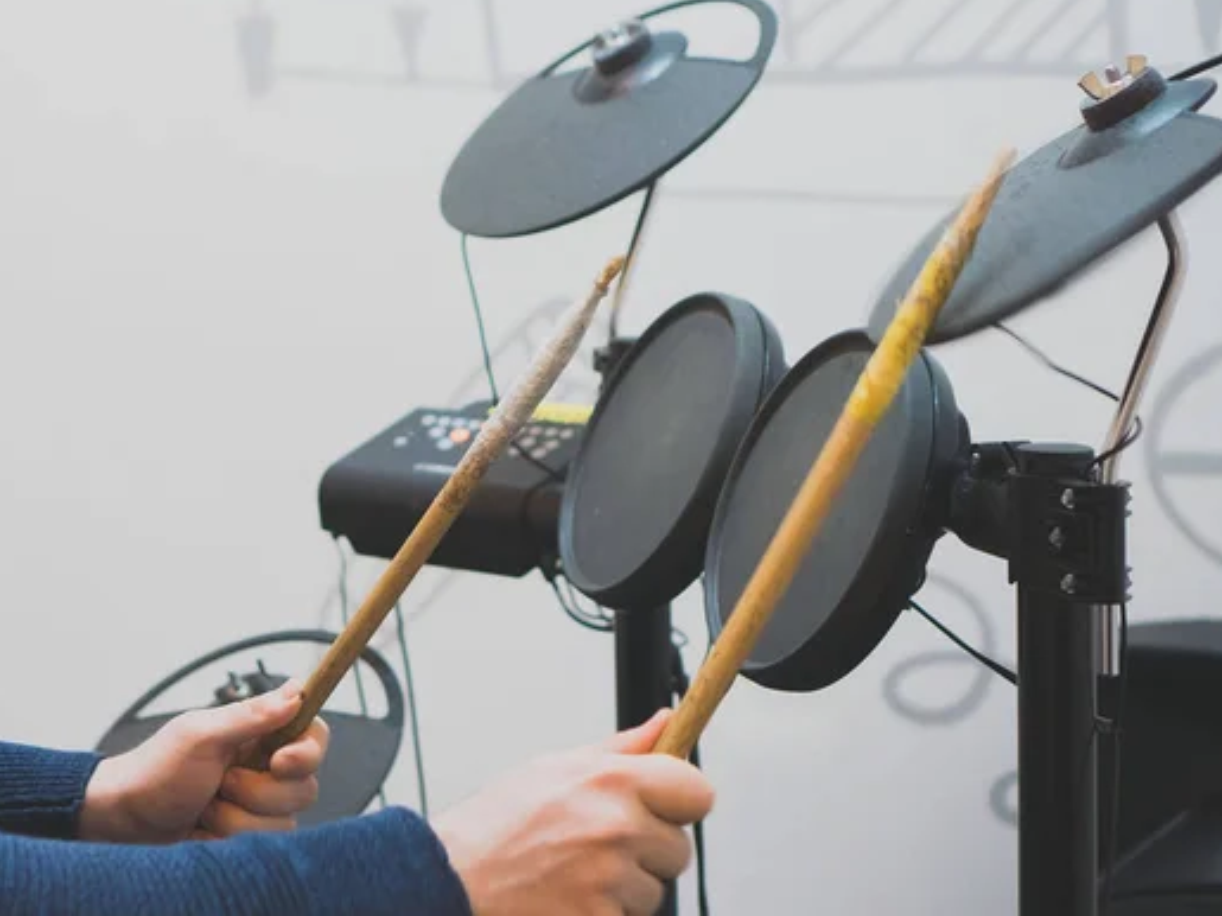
The estimated distance from point x=1211, y=732 to the wooden drumstick located at x=831, y=468 is 30.3 inches.
The nearer to the camera, of the wooden drumstick located at x=831, y=468 and the metal rod of drum stand located at x=1130, y=409, is the wooden drumstick.
The direct distance between the round drum pad located at x=857, y=520 and the metal rod of drum stand located at x=1130, y=409 works out to 6.3 inches.
Between point x=1211, y=732 and the round drum pad located at x=857, y=520, the one more in the foreground is the round drum pad located at x=857, y=520.
The scene depth at the stand clamp located at x=1068, y=530 is 42.4 inches.
Point x=634, y=684 sits 61.0 inches from the camera.
